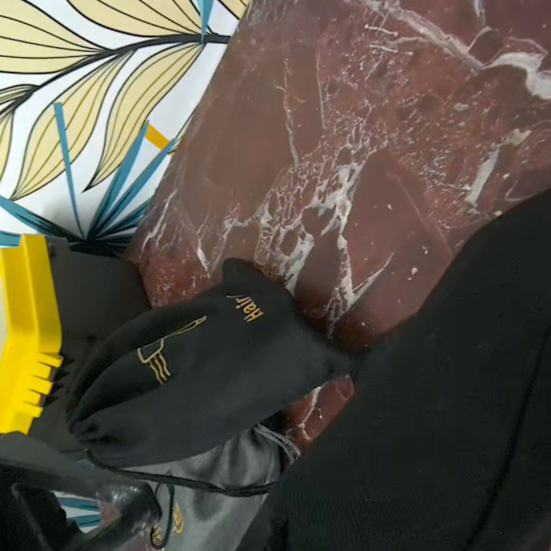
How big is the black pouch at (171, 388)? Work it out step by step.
Actual size: about 19.9 cm
Edge pixels: (82, 445), (296, 309)
Size in the image = sqrt((296 - 82)^2 + (445 - 309)^2) = 254 px
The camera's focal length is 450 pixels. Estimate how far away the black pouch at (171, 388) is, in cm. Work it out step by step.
Depth = focal length * actual size / size in the image = 450 * 19.9 / 254 = 35.3 cm
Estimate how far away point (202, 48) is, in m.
0.550
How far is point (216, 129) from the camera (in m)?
0.532
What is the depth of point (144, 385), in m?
0.354
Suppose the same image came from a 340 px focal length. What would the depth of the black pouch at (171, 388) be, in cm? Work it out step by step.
Depth = focal length * actual size / size in the image = 340 * 19.9 / 254 = 26.6 cm
